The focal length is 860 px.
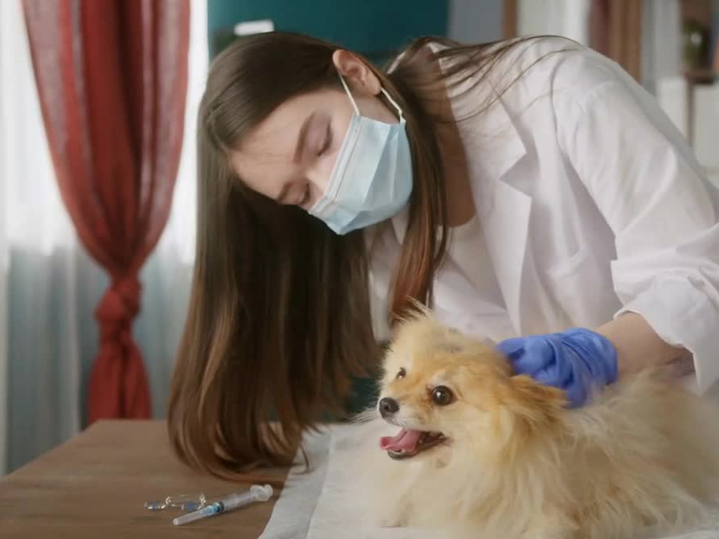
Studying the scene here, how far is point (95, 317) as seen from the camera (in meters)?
2.98

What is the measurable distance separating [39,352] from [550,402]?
2.26m

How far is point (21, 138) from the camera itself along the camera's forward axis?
2.80 m

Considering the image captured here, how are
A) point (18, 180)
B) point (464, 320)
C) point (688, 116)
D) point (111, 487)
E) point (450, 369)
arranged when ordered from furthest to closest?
point (688, 116)
point (18, 180)
point (464, 320)
point (111, 487)
point (450, 369)

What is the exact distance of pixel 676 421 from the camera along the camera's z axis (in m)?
1.01

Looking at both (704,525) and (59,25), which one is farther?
(59,25)

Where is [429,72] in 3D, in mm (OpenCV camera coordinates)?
(118, -332, 1446)

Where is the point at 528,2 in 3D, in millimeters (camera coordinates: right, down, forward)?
(735, -1166, 3710)

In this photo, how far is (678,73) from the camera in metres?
3.38

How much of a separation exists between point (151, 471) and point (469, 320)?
0.60 metres

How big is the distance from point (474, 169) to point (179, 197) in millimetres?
1904

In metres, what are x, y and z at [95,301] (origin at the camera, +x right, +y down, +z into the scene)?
(-0.90, 0.11, 3.02)

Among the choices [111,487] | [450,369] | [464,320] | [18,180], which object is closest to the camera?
[450,369]

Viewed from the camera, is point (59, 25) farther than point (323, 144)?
Yes

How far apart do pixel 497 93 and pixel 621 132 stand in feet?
0.82

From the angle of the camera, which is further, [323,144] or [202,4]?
[202,4]

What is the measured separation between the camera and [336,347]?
1.51 meters

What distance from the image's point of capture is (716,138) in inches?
130

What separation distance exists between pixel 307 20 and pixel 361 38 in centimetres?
26

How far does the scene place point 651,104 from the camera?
1.30 meters

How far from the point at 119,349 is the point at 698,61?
245cm

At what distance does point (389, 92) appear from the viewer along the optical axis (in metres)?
1.41

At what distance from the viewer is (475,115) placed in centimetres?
143
